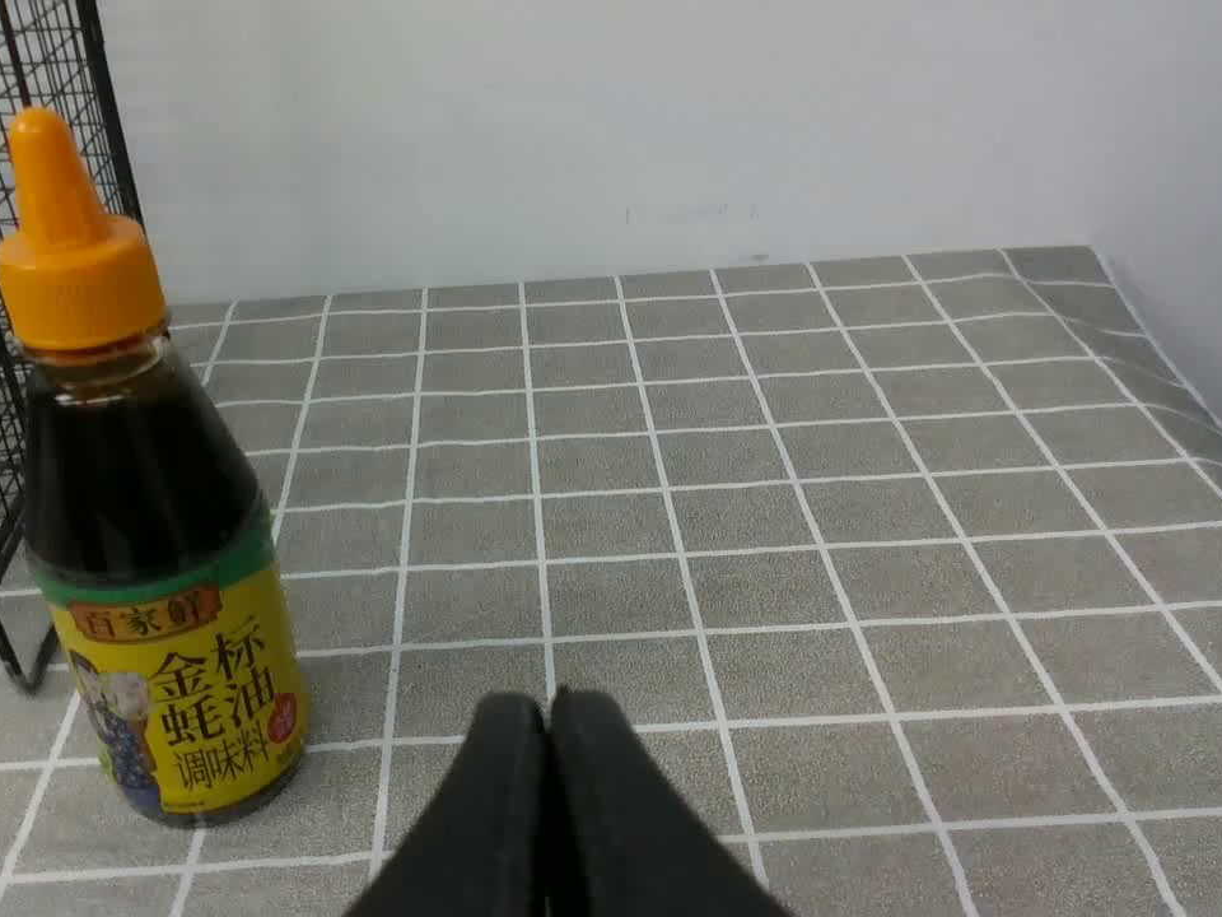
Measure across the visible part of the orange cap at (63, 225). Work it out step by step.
True size ~ 4.9 cm
Edges: (31, 107), (96, 346)
Size in pixels = sqrt((96 - 31)**2 + (346 - 107)**2) = 248 px
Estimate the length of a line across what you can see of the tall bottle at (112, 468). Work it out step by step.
True size ~ 4.7 cm
Edges: (26, 501), (225, 427)
Size in pixels = sqrt((225 - 26)**2 + (501 - 427)**2) = 212 px
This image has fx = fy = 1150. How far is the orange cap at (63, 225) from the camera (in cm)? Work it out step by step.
Distance from the camera = focal length * true size / size in pixels = 1150 * 4.9 / 248 = 22.7 cm
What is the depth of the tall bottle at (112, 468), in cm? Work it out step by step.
Distance from the camera = focal length * true size / size in pixels = 1150 * 4.7 / 212 = 25.5 cm
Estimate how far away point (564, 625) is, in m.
0.374
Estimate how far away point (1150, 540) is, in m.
0.392
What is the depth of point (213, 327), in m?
0.572
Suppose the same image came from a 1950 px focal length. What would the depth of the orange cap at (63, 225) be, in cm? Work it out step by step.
Distance from the camera = focal length * true size / size in pixels = 1950 * 4.9 / 248 = 38.5 cm
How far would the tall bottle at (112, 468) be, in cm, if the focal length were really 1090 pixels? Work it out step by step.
Distance from the camera = focal length * true size / size in pixels = 1090 * 4.7 / 212 = 24.2 cm
